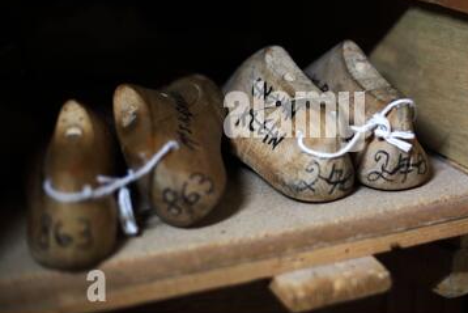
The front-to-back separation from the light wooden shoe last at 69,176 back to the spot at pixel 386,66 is 1.1 ft.
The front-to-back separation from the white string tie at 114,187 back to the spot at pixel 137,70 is 1.6 ft.
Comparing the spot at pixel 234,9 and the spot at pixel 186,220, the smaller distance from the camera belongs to the spot at pixel 186,220.
